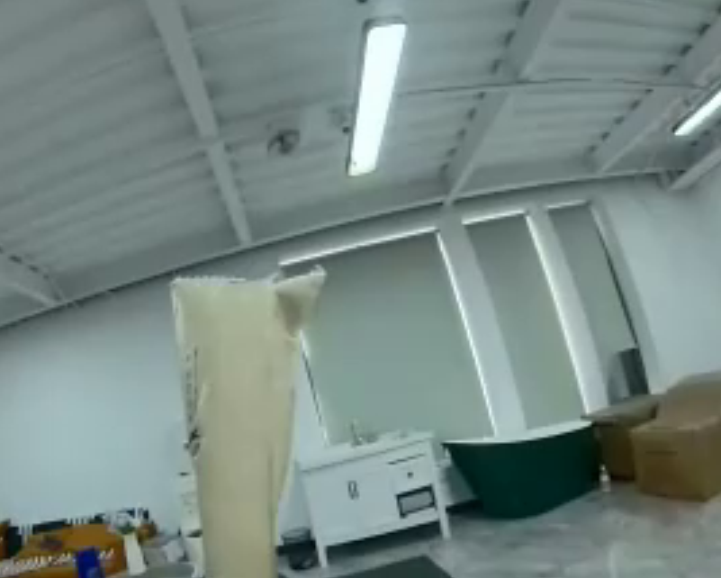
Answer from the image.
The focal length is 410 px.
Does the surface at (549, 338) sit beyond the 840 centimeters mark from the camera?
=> No
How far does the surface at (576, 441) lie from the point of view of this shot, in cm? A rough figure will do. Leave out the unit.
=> 306
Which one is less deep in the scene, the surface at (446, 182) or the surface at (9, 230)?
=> surface at (9, 230)
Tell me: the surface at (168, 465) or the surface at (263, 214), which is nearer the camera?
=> surface at (168, 465)
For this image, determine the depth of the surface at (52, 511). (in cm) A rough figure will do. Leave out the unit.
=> 269
